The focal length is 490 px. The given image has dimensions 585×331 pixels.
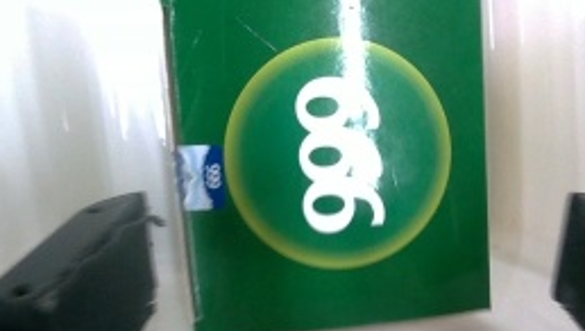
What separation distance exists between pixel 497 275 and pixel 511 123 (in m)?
0.063

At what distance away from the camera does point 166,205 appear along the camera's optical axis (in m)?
0.191

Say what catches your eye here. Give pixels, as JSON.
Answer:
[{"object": "green box", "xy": [327, 146]}]

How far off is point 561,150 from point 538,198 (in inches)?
0.85

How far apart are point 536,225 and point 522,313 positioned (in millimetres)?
38

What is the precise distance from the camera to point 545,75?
7.69 inches

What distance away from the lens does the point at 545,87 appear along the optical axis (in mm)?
196

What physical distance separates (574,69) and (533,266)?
0.271ft

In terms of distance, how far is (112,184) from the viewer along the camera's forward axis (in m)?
0.191

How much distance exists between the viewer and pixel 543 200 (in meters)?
0.199

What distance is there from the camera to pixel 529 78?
195 mm

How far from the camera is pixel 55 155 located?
190mm

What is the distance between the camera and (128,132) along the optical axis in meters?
0.189

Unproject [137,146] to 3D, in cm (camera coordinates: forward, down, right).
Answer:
(19.0, -0.7, -5.8)

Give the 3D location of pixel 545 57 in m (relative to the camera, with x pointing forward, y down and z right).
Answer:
(0.195, -0.043, 0.102)
